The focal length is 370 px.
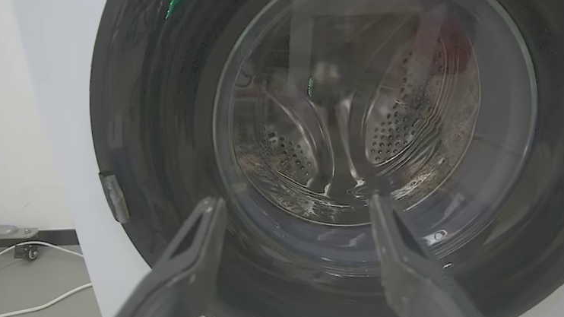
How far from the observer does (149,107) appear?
0.323 metres

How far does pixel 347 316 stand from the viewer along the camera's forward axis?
0.394 metres

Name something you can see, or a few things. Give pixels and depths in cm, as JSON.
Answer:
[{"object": "washing machine door", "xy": [376, 74], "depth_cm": 37.6}]

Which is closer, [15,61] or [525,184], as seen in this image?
[525,184]

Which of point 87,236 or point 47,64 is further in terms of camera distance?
point 87,236

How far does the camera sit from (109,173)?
0.336 m

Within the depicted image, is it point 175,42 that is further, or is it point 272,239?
point 272,239

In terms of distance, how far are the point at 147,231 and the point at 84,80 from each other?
0.144 metres

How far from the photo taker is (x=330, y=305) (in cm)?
39.5

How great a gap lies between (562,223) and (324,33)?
0.291 meters

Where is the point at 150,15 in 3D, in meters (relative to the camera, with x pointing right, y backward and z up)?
(-0.099, -0.295, 0.107)

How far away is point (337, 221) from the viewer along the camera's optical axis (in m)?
0.437

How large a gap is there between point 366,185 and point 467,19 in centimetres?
19.4

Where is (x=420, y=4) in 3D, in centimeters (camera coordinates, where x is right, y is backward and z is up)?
(12.1, -32.9, 13.4)

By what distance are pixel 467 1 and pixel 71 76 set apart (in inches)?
13.53

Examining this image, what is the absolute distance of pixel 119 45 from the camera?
0.990ft

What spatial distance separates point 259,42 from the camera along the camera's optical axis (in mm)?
340

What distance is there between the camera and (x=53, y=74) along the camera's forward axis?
1.106 ft
